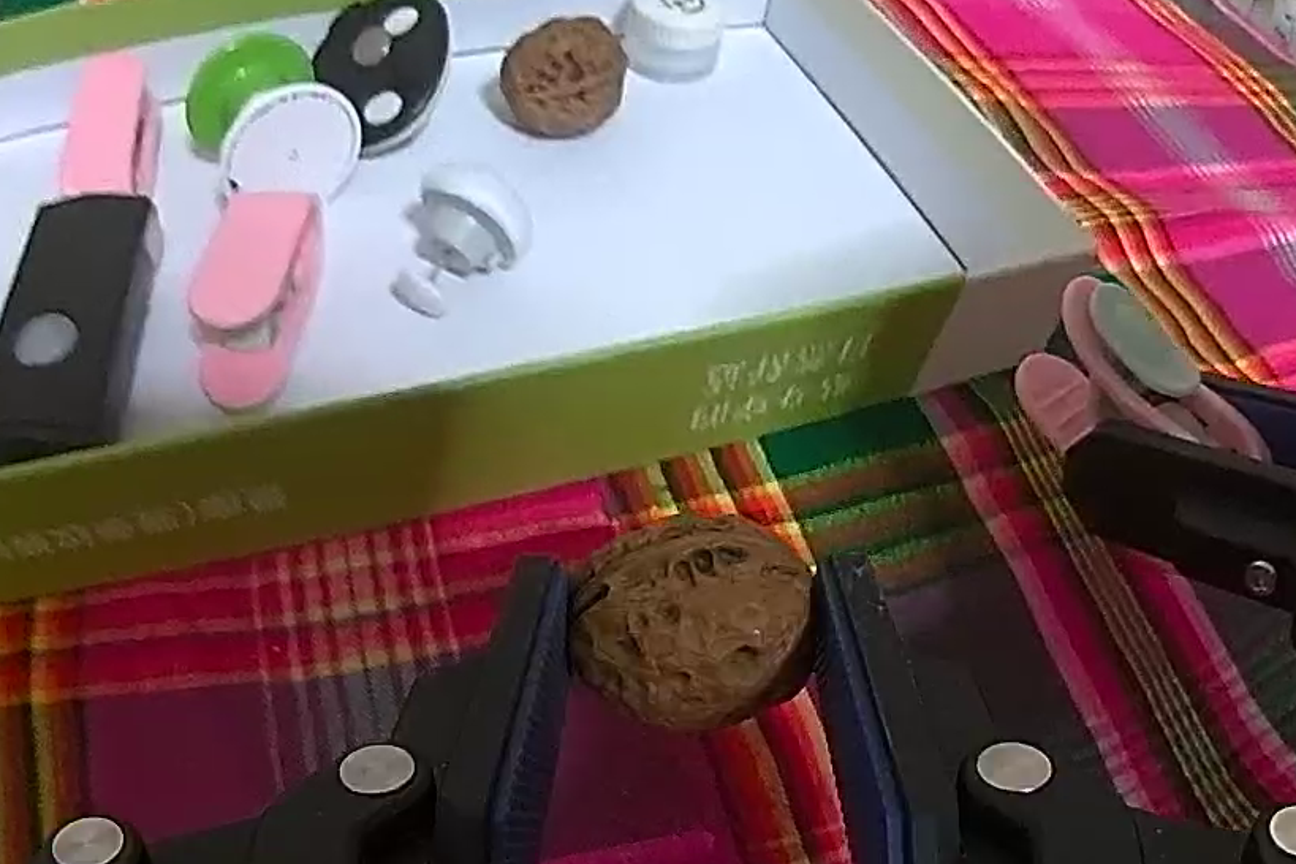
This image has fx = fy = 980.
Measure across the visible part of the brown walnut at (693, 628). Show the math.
True size ≈ 2.6 cm
Endpoints: (693, 511), (693, 731)
Apparent size = 731 − 511 = 220 px
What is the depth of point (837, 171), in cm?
24.8
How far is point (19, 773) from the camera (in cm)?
11.7
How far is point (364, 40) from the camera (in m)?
0.216
